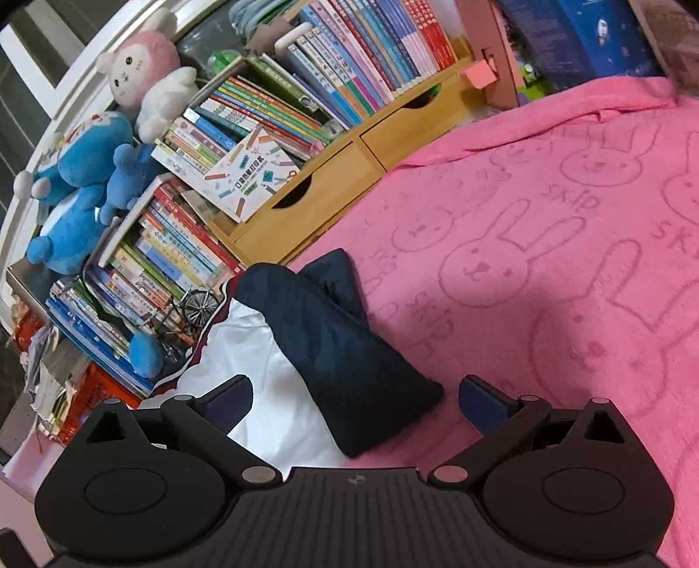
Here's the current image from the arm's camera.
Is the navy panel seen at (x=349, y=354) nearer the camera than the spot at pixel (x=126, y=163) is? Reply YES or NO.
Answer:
YES
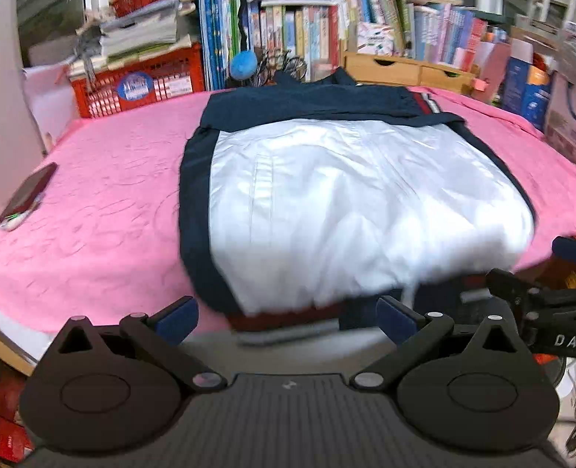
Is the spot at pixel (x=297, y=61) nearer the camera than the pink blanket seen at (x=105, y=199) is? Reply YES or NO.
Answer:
NO
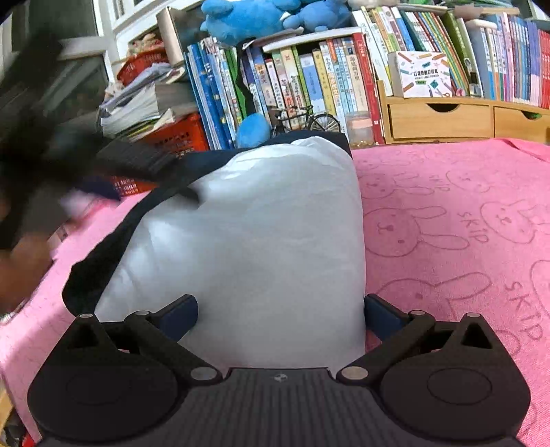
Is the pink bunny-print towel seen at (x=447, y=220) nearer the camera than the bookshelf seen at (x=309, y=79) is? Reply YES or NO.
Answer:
YES
